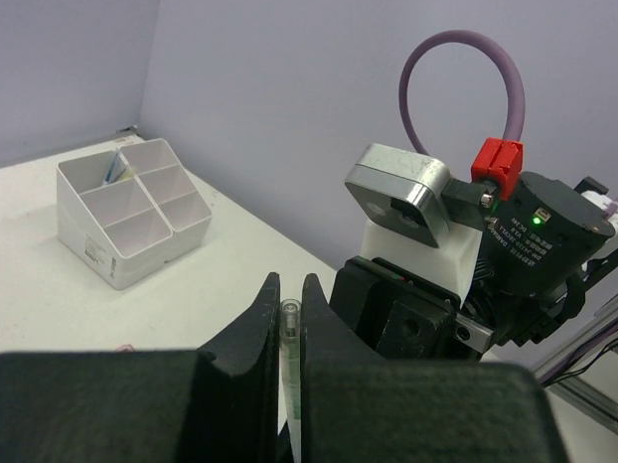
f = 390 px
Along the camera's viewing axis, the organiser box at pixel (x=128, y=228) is 0.565 meters out.
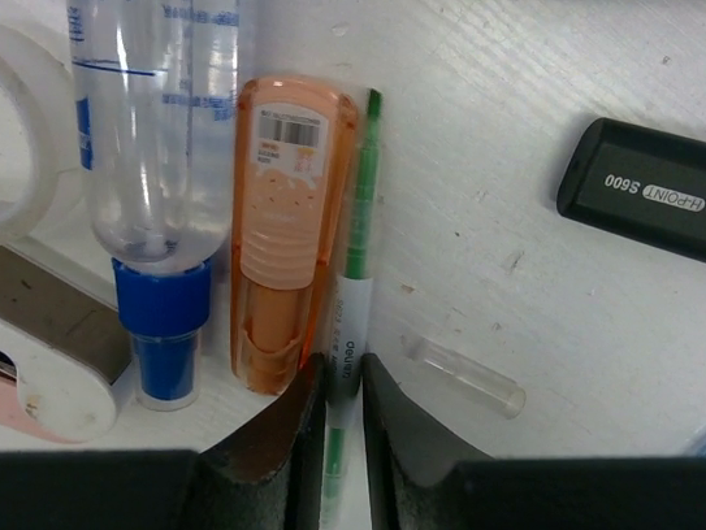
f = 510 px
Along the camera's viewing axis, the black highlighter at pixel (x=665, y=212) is 0.117 meters out.
